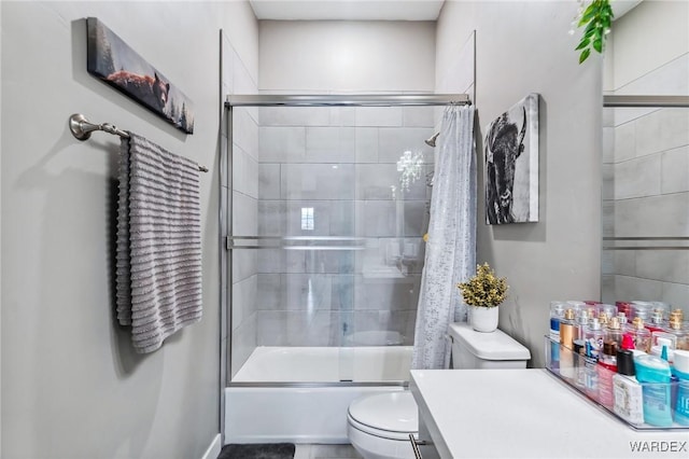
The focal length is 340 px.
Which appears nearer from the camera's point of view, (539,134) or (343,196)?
(539,134)

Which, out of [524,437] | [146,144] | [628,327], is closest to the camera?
[524,437]

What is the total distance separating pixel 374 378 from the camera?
7.30 feet

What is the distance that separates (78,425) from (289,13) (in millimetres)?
2753

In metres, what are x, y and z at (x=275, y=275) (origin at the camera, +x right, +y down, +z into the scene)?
(-0.47, 0.31, 2.35)

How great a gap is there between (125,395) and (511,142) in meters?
1.67

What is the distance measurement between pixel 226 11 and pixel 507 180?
1.85 meters

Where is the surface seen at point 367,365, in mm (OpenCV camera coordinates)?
(152, 892, 2258)

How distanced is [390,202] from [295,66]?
138 cm

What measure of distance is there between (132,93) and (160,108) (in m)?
0.17

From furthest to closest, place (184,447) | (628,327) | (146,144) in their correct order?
(184,447) → (146,144) → (628,327)

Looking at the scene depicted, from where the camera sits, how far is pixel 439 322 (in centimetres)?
176

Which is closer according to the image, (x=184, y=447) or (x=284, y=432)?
(x=184, y=447)

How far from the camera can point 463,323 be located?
1665 millimetres

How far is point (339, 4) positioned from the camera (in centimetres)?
251

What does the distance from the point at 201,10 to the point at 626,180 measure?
1879 mm

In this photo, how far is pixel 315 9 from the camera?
2.56m

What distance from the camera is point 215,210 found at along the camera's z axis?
6.24ft

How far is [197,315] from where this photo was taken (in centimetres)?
137

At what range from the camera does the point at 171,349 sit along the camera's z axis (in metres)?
1.39

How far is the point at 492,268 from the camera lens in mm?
1691

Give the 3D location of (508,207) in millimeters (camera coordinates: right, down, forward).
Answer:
(687, -92, 1442)

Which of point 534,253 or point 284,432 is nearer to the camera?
point 534,253
